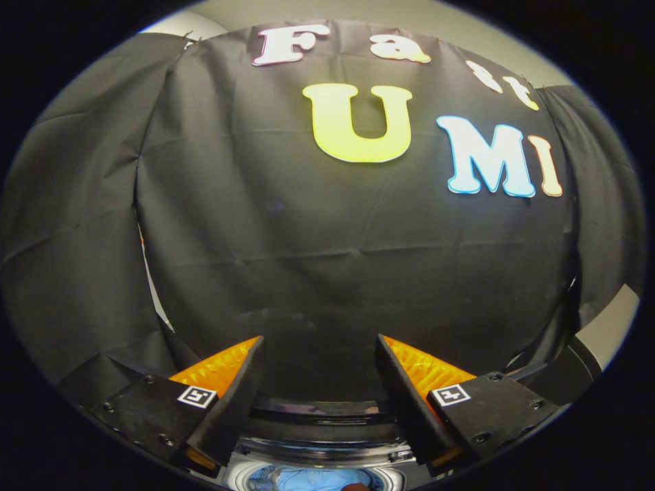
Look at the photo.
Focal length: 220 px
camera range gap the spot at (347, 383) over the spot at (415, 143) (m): 0.11
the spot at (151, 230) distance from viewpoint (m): 0.45
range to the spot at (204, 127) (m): 0.46
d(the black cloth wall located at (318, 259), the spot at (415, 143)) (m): 0.48
